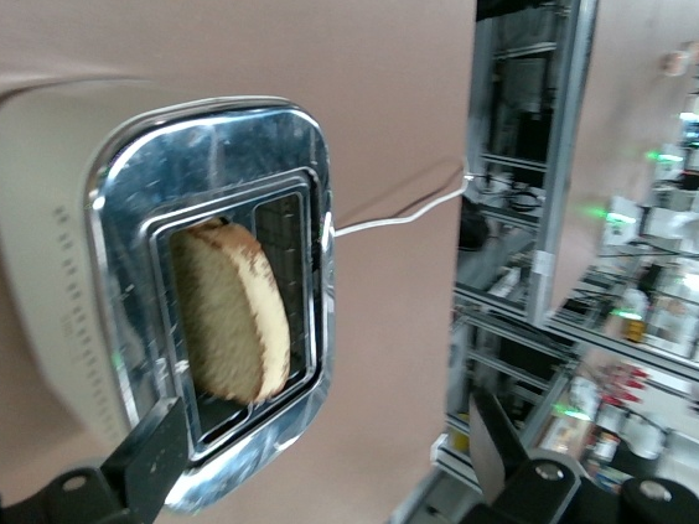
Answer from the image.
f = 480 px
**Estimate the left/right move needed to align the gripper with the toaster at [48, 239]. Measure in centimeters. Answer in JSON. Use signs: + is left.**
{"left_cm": 14.8}

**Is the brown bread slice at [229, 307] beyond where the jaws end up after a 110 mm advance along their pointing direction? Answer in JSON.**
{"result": false}

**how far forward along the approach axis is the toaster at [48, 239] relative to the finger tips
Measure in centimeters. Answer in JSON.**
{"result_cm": 8.6}

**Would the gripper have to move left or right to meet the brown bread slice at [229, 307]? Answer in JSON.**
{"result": "left"}

